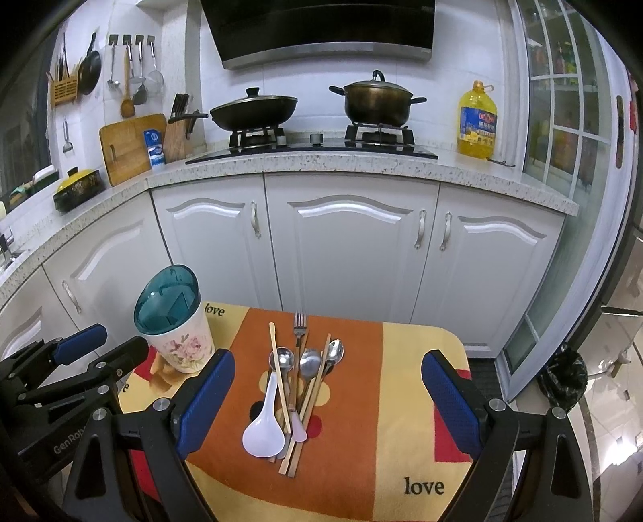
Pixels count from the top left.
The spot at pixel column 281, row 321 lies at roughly 0.46 m from the camera.
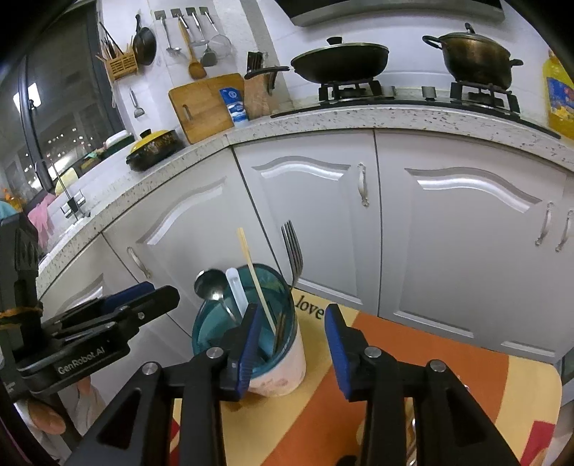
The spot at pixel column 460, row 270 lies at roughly 0.44 m from the camera.
